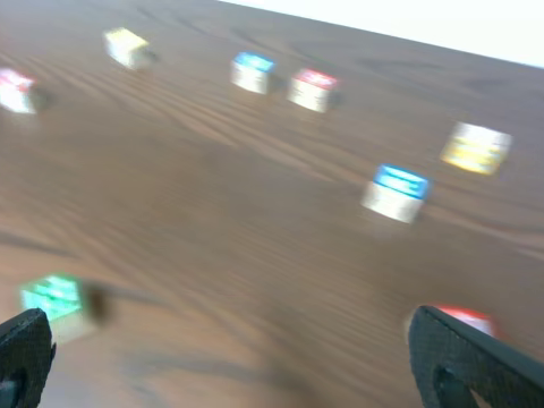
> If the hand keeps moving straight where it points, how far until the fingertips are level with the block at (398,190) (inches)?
Approx. 8.0 in
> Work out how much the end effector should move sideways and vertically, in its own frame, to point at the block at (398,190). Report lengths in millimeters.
140 mm to the right / 44 mm down
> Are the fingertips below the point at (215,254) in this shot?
Yes
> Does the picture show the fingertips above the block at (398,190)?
No
